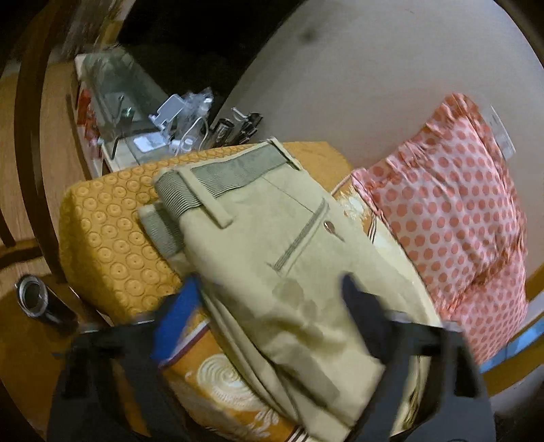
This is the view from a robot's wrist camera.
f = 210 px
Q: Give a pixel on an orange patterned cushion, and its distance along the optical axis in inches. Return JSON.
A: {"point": [109, 238], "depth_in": 4}
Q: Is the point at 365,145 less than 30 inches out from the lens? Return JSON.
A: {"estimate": true}
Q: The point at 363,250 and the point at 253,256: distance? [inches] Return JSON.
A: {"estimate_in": 5}
